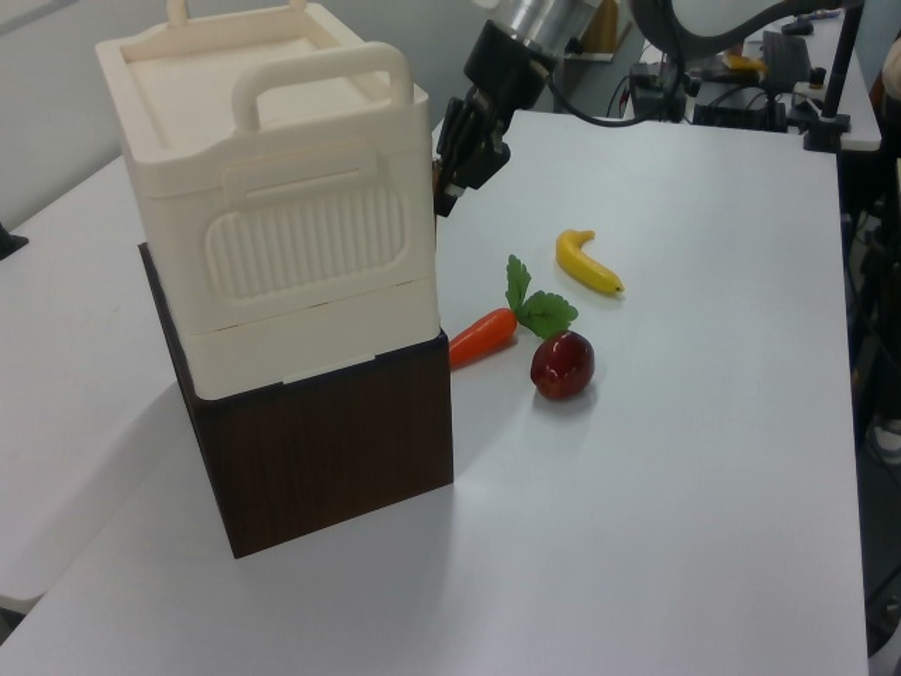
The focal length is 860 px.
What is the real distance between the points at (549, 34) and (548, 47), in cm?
2.1
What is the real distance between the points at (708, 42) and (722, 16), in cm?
2.3
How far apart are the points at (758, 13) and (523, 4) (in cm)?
19.0
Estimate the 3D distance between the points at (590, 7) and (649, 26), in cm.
8.0
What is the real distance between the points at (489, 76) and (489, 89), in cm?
1.1
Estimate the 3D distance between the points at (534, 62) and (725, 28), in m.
0.169
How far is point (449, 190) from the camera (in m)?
0.819
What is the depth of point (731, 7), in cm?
64.2
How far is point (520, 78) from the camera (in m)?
0.754
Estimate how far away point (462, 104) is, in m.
0.809
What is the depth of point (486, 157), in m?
0.765
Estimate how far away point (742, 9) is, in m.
0.645
